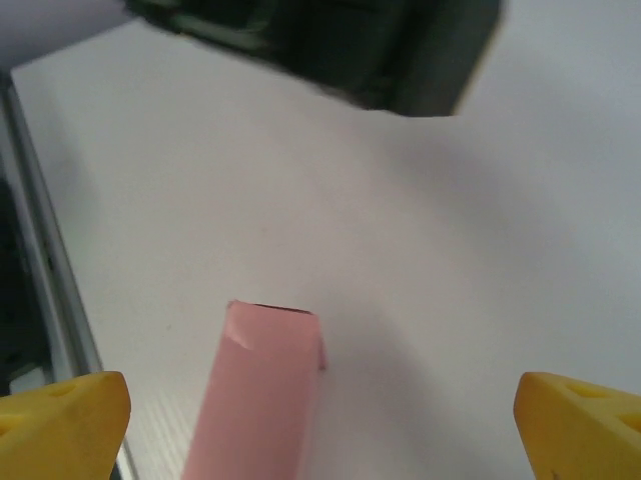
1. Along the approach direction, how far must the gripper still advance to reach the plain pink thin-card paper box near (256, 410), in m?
Approx. 0.040 m.
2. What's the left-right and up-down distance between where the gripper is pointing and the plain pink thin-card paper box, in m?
Just 0.027 m left and 0.056 m down.
